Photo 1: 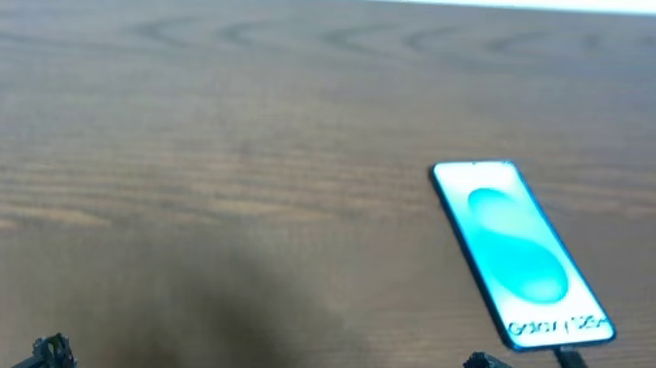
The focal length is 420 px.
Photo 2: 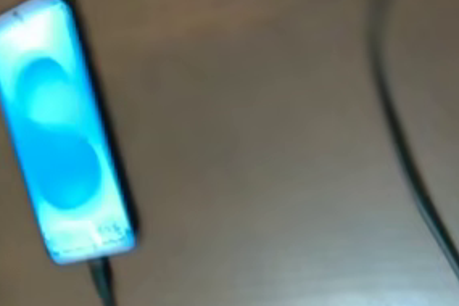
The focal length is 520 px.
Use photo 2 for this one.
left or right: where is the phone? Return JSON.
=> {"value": "left"}
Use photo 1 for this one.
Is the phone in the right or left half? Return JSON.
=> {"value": "right"}
